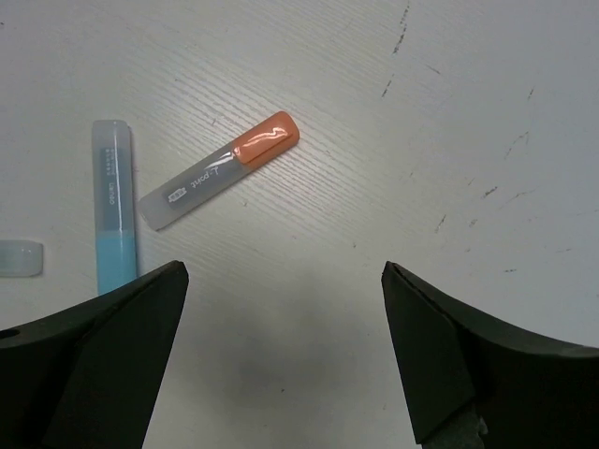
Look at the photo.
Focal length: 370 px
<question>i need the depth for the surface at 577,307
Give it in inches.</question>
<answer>roughly 10.9 in</answer>
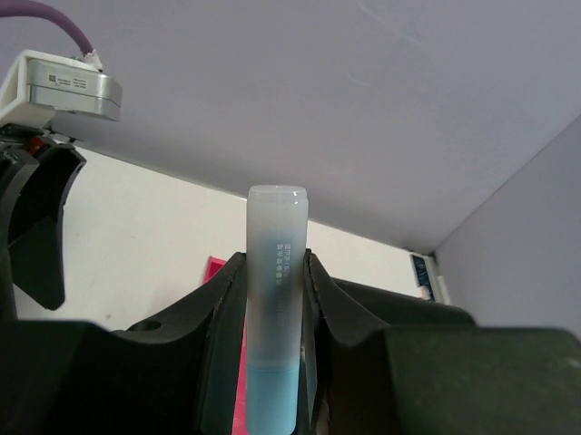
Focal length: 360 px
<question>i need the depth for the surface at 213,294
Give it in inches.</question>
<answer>roughly 3.9 in</answer>
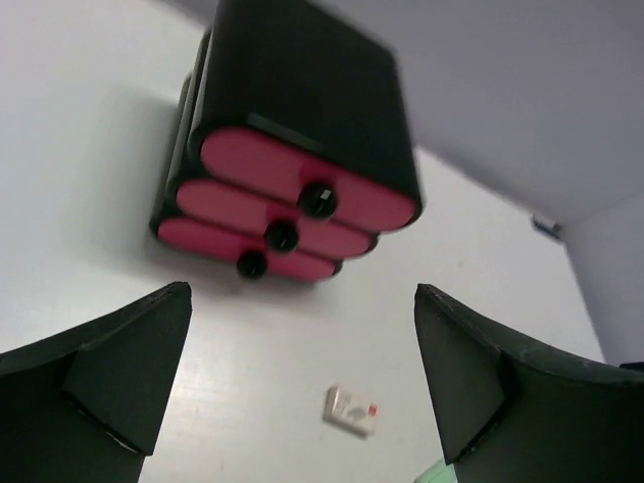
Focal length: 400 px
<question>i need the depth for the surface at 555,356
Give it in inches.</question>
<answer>roughly 3.2 in</answer>
